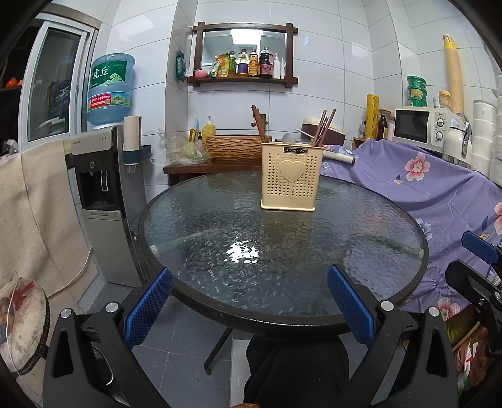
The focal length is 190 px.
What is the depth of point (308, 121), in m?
1.11
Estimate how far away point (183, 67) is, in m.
0.86
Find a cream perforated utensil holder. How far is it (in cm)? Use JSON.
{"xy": [290, 167], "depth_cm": 41.5}
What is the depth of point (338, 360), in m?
0.19
